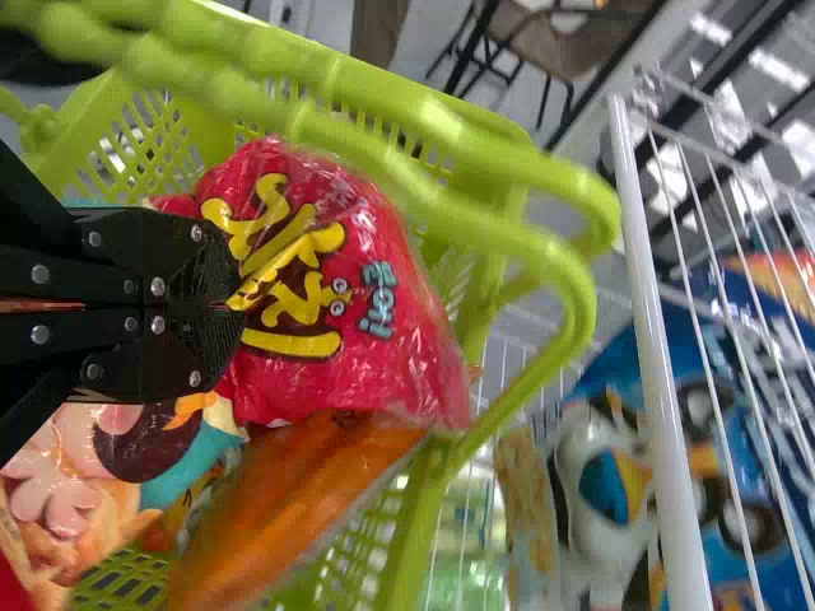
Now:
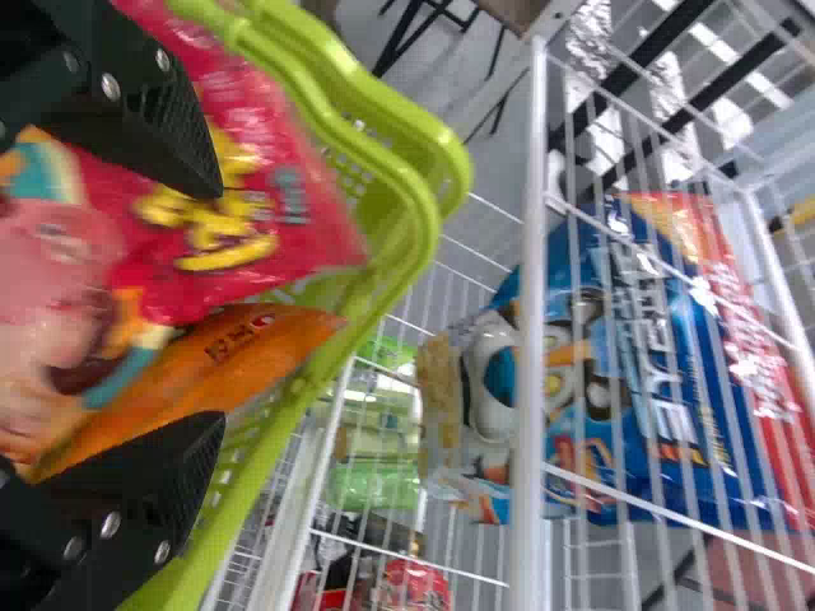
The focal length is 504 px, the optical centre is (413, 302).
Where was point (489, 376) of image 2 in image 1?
[587, 485]
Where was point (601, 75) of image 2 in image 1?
[655, 112]
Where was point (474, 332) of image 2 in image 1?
[563, 429]
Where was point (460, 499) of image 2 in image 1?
out of view
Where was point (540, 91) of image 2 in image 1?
[627, 159]
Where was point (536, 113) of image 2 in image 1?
[628, 187]
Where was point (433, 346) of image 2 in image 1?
[514, 443]
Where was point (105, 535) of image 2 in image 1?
on the gripper
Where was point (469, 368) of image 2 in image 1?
[561, 474]
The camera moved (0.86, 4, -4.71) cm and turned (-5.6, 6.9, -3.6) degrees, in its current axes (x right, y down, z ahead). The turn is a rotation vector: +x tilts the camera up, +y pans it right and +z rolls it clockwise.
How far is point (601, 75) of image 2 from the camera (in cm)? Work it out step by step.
In image 1: (655, 112)
Lens distortion: small
Without the rotation = (655, 112) rotated by (5.6, -6.9, 3.6) degrees = (605, 79)
Parallax in x = 605 − 601 = 4 px, too small to triangulate
Depth ≈ 295.2 cm
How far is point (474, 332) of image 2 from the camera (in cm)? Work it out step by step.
In image 1: (563, 429)
Lens distortion: small
Without the rotation = (563, 429) rotated by (5.6, -6.9, 3.6) degrees = (490, 382)
Parallax in y = 382 − 332 = 50 px
Pixels from centre = 382 − 302 = 80 px
Depth = (focal length × move down − pixels from centre × move ahead) ÷ parallax = (504 × 4 − 80 × (-4.71)) ÷ 50 = (2016 − (-376.8)) ÷ 50 = 2392.8 ÷ 50 = 47.9 cm
